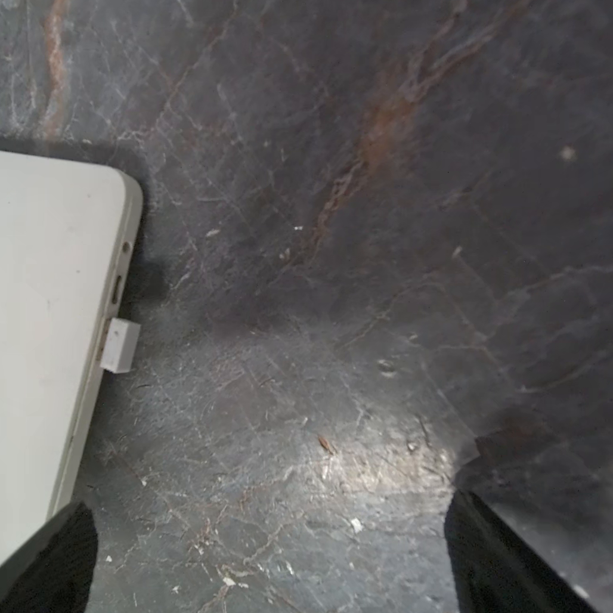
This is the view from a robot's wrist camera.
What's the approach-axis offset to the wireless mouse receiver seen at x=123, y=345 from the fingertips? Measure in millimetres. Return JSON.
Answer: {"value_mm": 50}
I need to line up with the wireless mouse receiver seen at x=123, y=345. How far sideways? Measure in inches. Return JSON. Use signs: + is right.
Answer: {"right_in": -1.9}
